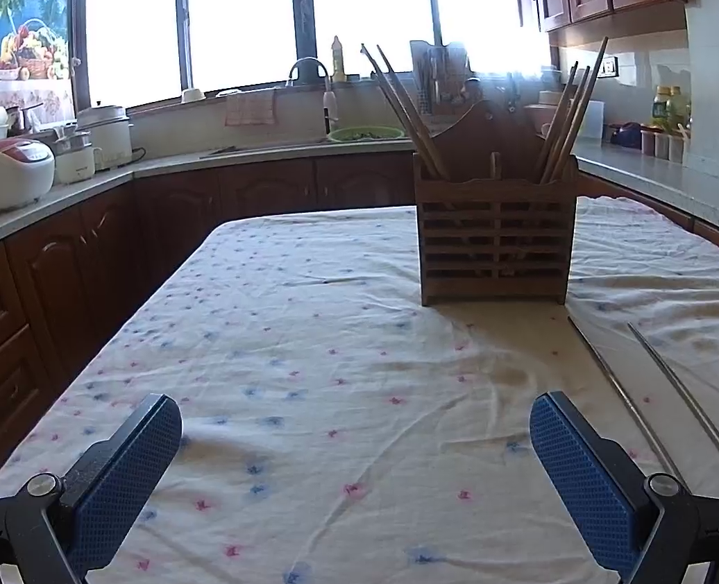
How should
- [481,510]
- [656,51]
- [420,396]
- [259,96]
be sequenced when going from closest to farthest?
[481,510], [420,396], [656,51], [259,96]

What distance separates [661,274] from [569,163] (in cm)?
20.8

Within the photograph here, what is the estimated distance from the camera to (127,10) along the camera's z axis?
1.727 m

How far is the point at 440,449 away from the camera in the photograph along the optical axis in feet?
0.738

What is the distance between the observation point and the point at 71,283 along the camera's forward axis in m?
1.059

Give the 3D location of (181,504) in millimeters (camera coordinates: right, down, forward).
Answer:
(-92, 112, 191)

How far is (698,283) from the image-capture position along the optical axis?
370 millimetres

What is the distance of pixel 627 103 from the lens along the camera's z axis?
1353 mm

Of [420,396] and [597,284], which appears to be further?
[597,284]

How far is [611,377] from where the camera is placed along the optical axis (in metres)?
0.261

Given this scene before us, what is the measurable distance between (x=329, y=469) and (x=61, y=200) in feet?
3.963

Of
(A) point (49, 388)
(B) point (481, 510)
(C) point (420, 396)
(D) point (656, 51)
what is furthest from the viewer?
(D) point (656, 51)

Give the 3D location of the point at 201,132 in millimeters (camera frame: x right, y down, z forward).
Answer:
(-761, -763, 1867)

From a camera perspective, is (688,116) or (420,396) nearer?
(420,396)

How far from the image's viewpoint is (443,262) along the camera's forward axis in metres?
0.375

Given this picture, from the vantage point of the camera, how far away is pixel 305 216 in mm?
704

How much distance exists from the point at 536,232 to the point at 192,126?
194.1cm

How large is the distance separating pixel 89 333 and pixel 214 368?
1.107 metres

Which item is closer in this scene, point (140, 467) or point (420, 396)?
point (140, 467)

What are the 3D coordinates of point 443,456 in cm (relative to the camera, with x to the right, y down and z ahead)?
(4.6, 9.0, 22.0)

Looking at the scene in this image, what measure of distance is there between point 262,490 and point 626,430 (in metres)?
0.213

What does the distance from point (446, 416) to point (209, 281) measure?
0.331 metres

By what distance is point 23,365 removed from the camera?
32.80 inches
